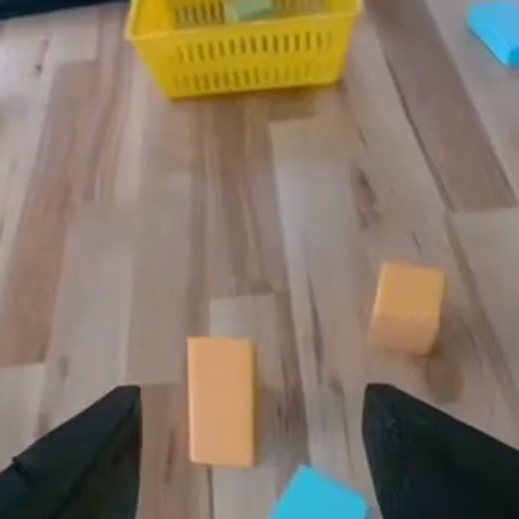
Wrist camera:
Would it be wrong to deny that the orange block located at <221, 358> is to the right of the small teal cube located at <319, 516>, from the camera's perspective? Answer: no
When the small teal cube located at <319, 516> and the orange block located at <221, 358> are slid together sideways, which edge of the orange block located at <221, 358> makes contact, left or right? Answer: right
